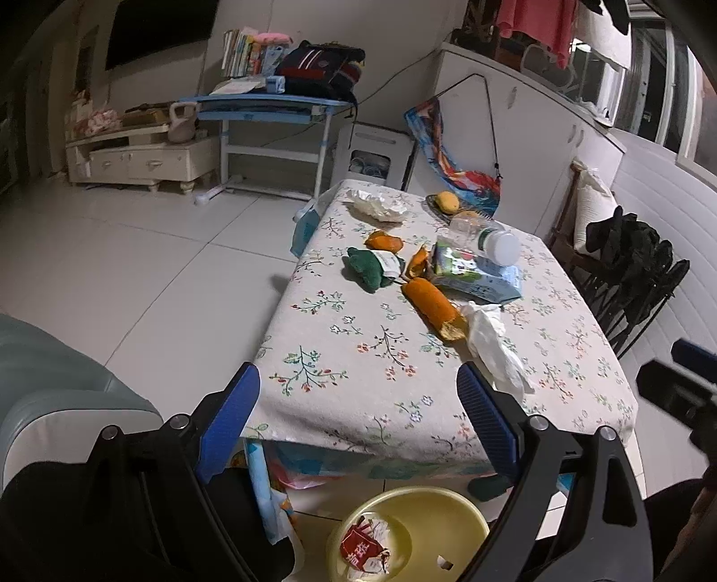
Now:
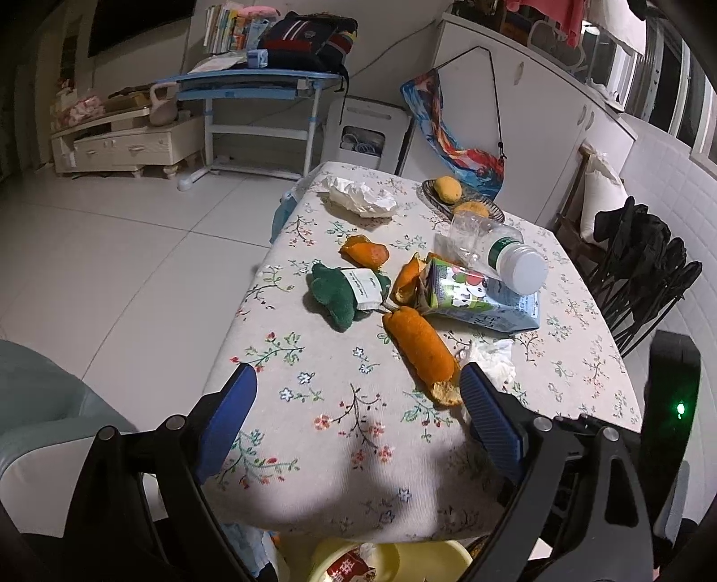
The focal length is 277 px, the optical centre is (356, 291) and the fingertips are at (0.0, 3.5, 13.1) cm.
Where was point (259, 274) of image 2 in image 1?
[306, 255]
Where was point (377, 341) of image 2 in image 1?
[398, 301]
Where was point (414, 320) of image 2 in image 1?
[424, 284]
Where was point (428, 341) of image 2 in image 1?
[435, 297]
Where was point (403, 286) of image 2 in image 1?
[415, 266]
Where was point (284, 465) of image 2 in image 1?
[337, 375]
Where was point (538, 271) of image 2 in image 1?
[514, 247]
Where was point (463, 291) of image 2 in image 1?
[459, 264]
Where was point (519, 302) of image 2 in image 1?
[502, 274]
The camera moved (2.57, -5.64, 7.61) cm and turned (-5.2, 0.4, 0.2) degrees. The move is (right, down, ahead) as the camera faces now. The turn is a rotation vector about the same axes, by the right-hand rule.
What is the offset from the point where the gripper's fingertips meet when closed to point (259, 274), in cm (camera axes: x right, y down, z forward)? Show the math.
Match in image 1: (306, 255)
Lens distortion: small
With the camera's turn undone = (306, 255) rotated by (5.2, -0.4, -0.2) degrees = (303, 229)
Parallax in y = 229 - 274 = -45 px
Pixels from centre = 229 - 291 = -62 px
Depth = (focal length × move down - pixels from centre × move ahead) / parallax = (277 × (-5.64) - (-62) × 7.61) / (-45) = (-1562.28 - (-471.82)) / (-45) = -1090.46 / (-45) = 24.2 cm
Right of the camera ≈ -8.9 cm
Down from the camera ≈ -1.5 cm
From the fingertips = (right, down, depth) - fingertips = (-8.9, -1.5, 24.2) - (0.0, 3.5, 13.1) = (-8.9, -5.0, 11.1) cm
Between the fingers? no
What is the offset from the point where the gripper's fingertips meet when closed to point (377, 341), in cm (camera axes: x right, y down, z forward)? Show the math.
Match in image 1: (398, 301)
Lens distortion: small
With the camera's turn undone = (398, 301) rotated by (5.2, -0.4, -0.2) degrees = (396, 276)
Parallax in y = 276 - 341 = -65 px
Pixels from centre = 276 - 291 = -15 px
Depth = (focal length × move down - pixels from centre × move ahead) / parallax = (277 × (-5.64) - (-15) × 7.61) / (-65) = (-1562.28 - (-114.15)) / (-65) = -1448.13 / (-65) = 22.3 cm
Right of the camera = (x - centre x) × depth / focal length = (377 - 356) × 22.3 / 277 = 1.7 cm
Down from the camera = (y - centre y) × depth / focal length = (341 - 291) × 22.3 / 277 = 4.0 cm
From the fingertips = (right, down, depth) - fingertips = (1.7, 4.0, 22.3) - (0.0, 3.5, 13.1) = (1.7, 0.5, 9.2) cm
Between the fingers? no
